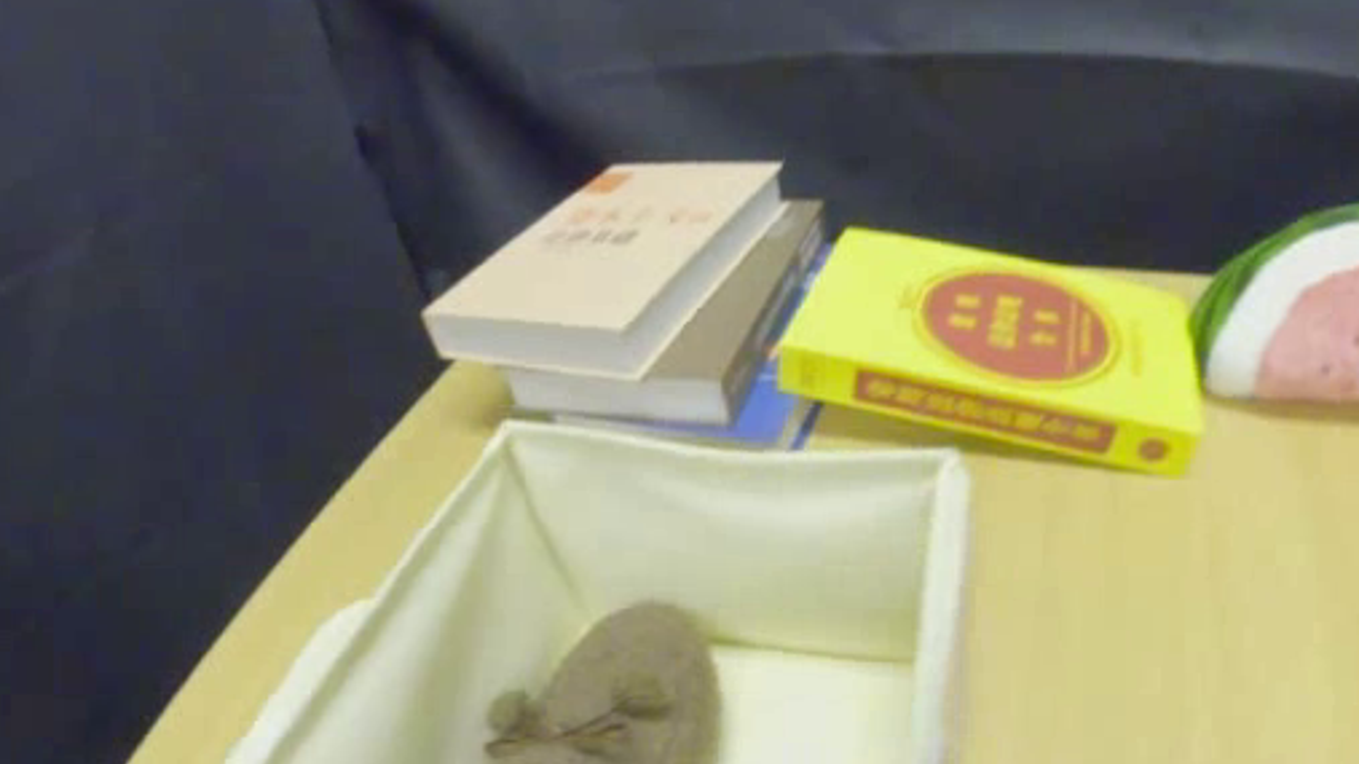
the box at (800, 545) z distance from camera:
33.0 centimetres
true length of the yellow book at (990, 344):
26.3 centimetres
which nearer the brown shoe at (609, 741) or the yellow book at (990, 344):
the brown shoe
